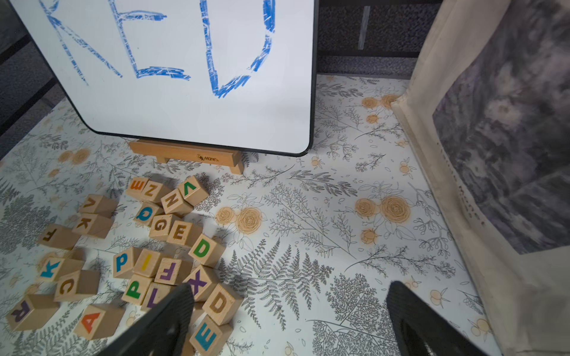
How much does the wrist need to advance for the fingertips to be even with the cube located at (125, 258)? No need to be exact.
13 cm.
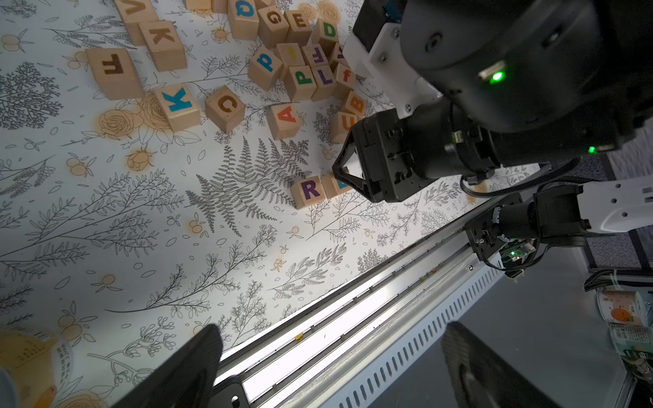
How much does the wrist need to advance for the fingertips to be even with the plain-wood letter block located at (110, 61)? No need to be exact.
18 cm.
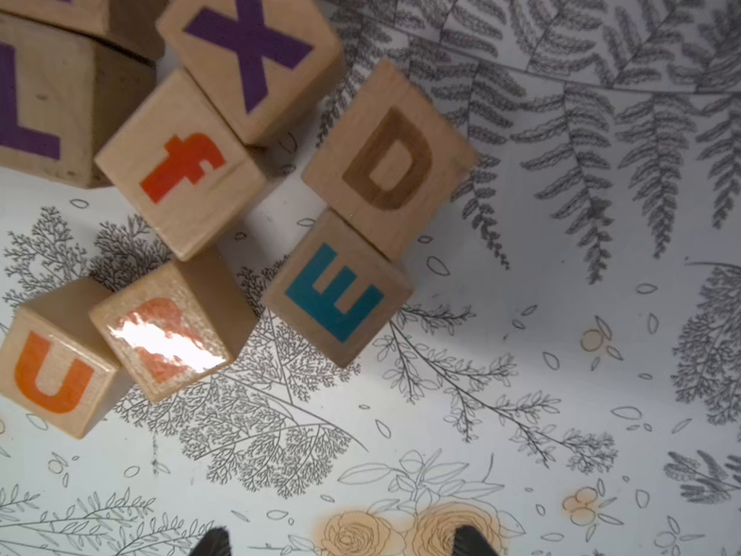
How much does the wrist need to advance for the fingertips to be even with the plain-wood letter block located at (392, 162)? No need to be exact.
3 cm.
